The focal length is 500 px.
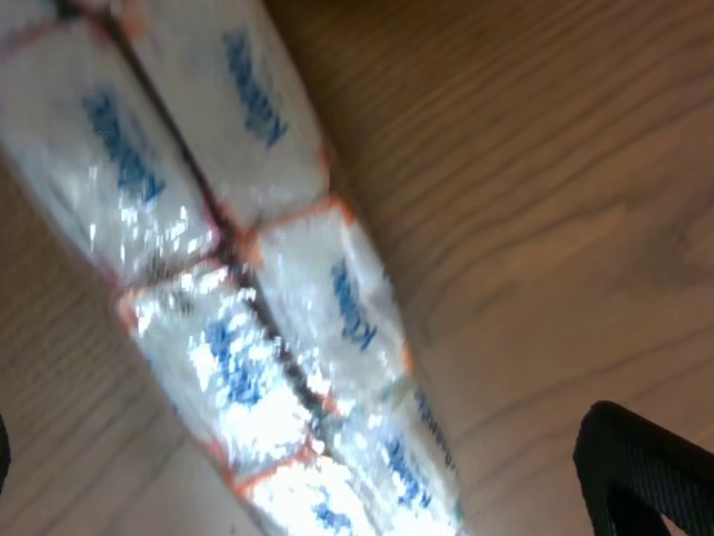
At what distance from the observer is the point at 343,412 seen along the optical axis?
0.411 feet

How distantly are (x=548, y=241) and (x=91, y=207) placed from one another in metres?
0.170

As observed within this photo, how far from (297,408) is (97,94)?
8.3 centimetres

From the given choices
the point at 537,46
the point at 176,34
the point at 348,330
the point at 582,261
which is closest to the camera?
the point at 176,34

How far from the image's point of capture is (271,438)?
0.123 metres

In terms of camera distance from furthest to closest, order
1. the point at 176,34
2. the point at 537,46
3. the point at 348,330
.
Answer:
the point at 537,46 → the point at 348,330 → the point at 176,34

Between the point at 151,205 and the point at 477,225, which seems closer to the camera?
the point at 151,205

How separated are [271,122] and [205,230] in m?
0.027

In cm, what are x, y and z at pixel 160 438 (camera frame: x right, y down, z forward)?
(-7.8, 6.7, 19.0)

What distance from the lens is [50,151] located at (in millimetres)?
93

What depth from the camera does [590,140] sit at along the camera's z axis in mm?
198

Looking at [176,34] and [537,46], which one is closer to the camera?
[176,34]

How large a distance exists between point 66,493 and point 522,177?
0.712 ft

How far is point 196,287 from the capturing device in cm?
10.7

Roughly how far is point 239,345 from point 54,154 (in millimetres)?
56

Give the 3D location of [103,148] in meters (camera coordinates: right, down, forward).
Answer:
(-0.050, -0.024, 0.094)

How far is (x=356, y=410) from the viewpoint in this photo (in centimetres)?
12.6

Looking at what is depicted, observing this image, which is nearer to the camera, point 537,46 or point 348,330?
point 348,330

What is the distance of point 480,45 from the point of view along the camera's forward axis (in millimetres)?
175

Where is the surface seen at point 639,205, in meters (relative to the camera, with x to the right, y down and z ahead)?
(0.113, -0.025, 0.213)

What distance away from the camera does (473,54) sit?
6.92 inches

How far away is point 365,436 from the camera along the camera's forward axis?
5.09 inches

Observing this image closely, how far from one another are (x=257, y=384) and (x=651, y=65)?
0.184 metres
